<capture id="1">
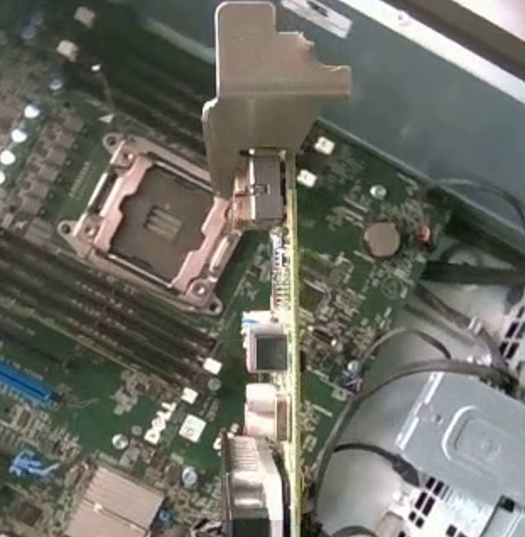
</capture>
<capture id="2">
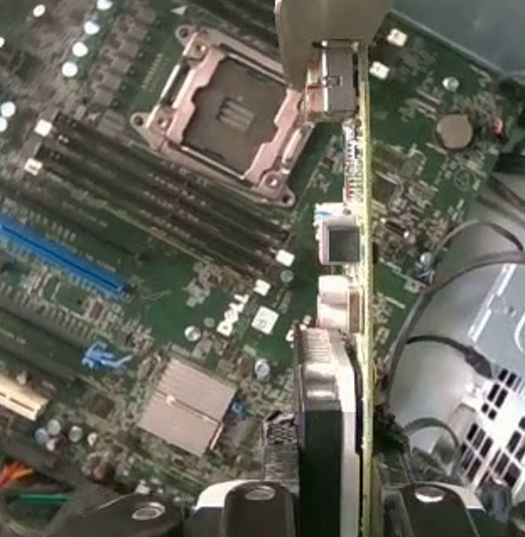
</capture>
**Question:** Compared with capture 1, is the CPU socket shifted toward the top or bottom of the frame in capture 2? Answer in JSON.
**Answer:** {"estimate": "top"}

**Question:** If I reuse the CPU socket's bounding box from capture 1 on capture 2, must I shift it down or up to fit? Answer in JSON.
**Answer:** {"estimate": "up"}

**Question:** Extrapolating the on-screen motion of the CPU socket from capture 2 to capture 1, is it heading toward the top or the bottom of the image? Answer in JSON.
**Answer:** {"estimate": "the bottom"}

